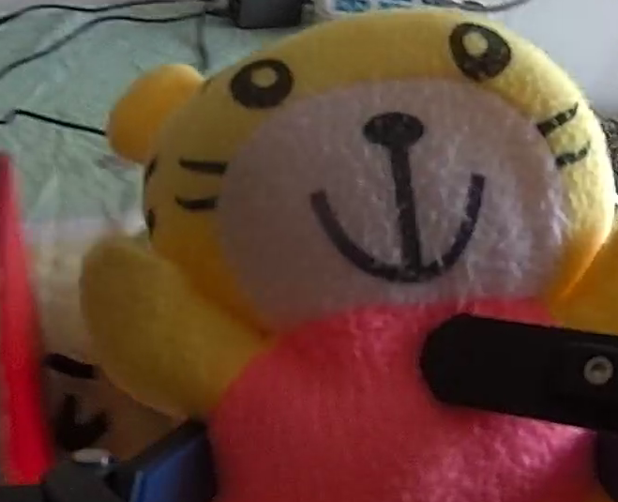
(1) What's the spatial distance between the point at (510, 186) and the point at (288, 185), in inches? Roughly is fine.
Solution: 2in
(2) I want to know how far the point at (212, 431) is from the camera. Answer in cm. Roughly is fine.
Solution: 13cm
